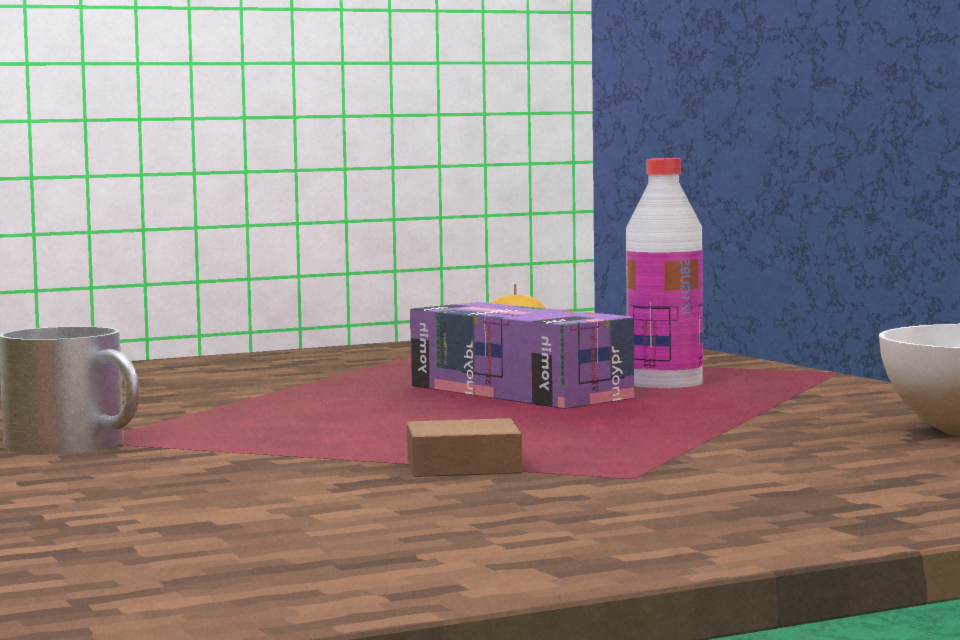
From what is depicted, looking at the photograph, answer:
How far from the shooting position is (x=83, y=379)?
139.0 centimetres

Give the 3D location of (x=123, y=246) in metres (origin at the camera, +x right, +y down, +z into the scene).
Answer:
(-0.351, -0.072, 1.912)

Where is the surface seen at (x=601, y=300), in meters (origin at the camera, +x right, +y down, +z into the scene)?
(0.405, -0.065, 6.470)

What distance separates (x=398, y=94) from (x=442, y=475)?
828 mm

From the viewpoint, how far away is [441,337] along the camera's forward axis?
5.487 ft

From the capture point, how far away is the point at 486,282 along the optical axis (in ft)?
6.882

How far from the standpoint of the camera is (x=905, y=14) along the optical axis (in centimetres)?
534.5

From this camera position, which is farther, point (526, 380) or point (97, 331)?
point (526, 380)

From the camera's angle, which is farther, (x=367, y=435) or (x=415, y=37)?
(x=415, y=37)

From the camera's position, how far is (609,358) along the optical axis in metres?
1.590

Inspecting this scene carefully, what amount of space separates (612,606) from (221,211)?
1083 millimetres

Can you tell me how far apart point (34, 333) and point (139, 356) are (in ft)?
1.561

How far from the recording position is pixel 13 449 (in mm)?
1400

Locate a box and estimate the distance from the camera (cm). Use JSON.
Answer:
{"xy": [464, 447], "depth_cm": 127.7}

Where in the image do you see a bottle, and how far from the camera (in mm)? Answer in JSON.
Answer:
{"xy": [665, 282], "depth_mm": 1664}

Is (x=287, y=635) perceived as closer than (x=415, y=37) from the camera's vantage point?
Yes

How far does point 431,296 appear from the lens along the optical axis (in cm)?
206.9

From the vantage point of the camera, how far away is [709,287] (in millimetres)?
6050

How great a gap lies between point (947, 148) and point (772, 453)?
409.8 centimetres
